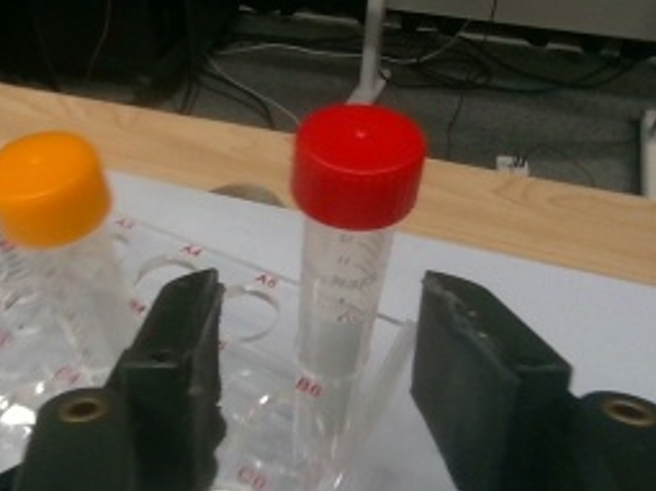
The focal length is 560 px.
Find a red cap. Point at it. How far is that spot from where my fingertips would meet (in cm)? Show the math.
Where the fingertips would meet: pixel (308, 319), depth ≈ 11.2 cm
Red cap: pixel (361, 150), depth ≈ 8.5 cm
Forward = object depth - fingertip depth = 8.5 - 11.2 = -2.7 cm
Right of the fingertips ≈ 0.6 cm
Down from the fingertips ≈ -2.7 cm
Straight-line distance = sqrt(forward^2 + right^2 + down^2) = sqrt((-2.7)^2 + 0.6^2 + (-2.7)^2) = 3.9 cm
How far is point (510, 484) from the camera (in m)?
0.074
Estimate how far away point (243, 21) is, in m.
2.017
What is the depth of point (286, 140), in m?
0.360
